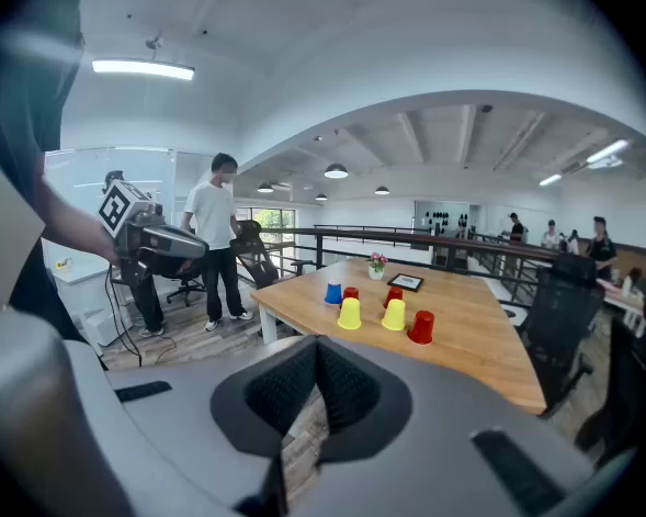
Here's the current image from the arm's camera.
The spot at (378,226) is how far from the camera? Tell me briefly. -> Close to 20.2 feet.
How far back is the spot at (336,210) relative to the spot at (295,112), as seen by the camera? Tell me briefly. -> Approximately 17.1 feet.
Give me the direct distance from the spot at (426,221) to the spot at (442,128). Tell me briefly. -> Best guess: 10.8 feet.
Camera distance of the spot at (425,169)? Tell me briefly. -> Around 15.5 feet.
